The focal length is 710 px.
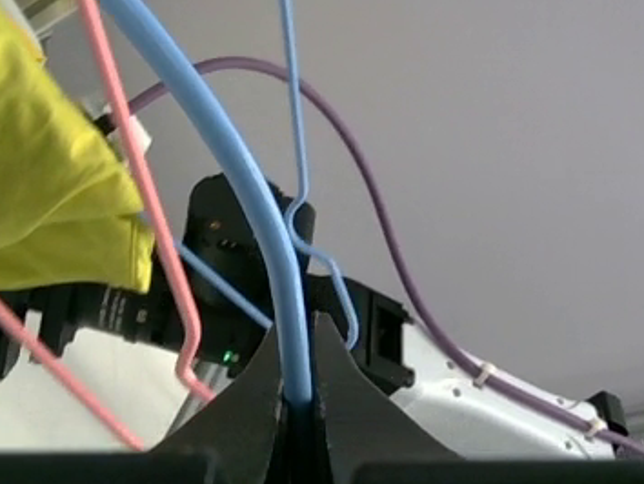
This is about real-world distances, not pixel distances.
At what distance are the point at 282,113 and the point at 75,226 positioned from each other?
17.02 inches

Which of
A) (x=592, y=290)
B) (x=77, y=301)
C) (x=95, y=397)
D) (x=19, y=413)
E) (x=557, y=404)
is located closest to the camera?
(x=77, y=301)

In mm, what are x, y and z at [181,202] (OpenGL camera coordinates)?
(-165, 45, -826)

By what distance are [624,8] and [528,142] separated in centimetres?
15.1

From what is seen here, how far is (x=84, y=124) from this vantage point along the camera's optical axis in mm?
308

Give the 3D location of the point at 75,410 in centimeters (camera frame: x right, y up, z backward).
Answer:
(-22.9, -15.6, -65.2)

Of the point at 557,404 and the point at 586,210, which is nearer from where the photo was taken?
the point at 557,404

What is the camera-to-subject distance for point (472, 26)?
663mm

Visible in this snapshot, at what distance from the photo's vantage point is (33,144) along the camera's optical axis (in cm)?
29.8

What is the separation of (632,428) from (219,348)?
0.672 meters

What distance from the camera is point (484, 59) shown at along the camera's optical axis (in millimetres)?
677

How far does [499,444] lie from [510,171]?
359 mm

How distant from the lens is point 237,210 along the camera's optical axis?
0.359m

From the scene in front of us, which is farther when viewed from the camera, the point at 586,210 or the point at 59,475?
the point at 586,210

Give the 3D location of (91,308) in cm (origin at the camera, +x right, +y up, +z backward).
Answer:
(-13.1, -3.8, -40.2)

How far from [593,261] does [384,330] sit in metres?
0.433

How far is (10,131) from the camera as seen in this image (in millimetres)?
292

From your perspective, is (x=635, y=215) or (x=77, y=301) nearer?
(x=77, y=301)

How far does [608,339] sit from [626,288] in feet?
0.243

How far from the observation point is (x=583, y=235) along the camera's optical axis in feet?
2.505

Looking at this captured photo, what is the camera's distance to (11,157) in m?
0.299

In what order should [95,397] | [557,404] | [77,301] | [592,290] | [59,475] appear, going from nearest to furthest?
1. [59,475]
2. [77,301]
3. [557,404]
4. [95,397]
5. [592,290]

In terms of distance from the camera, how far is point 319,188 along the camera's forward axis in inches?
31.21
